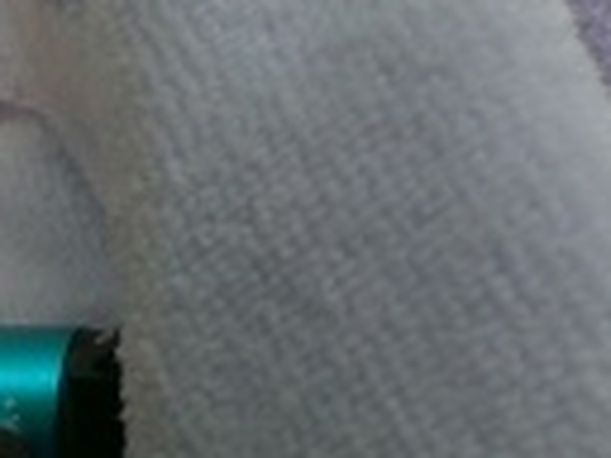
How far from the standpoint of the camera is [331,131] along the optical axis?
0.066 m

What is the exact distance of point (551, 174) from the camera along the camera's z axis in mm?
61

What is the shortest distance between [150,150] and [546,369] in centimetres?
2.9

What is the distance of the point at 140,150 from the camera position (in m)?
0.069

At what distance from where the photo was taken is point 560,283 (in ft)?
0.194

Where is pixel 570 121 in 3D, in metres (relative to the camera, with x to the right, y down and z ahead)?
(0.016, -0.006, 0.061)

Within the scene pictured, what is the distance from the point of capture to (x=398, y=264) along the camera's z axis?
63 millimetres

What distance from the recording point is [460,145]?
6.2 cm

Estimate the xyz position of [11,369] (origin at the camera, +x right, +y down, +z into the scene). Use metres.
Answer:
(-0.023, 0.011, 0.082)

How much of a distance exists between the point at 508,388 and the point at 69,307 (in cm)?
5.2

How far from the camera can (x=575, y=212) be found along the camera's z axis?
6.0cm

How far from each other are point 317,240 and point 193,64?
1.4 cm

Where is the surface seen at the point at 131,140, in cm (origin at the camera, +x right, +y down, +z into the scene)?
(-1.2, -0.6, 7.0)

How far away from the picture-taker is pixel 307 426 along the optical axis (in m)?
0.064

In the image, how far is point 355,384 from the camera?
63 millimetres
